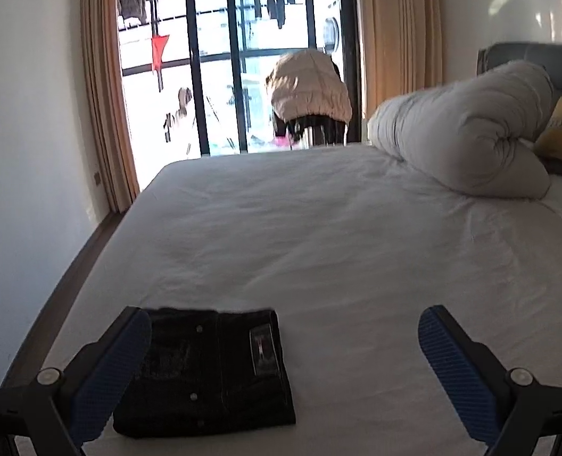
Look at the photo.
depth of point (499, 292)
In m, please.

0.545 metres

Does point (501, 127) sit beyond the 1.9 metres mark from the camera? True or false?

false

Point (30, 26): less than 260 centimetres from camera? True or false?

true

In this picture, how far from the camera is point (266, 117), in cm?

245.6 centimetres

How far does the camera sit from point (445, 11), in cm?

201.5 centimetres

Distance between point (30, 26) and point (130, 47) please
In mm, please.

1219 millimetres

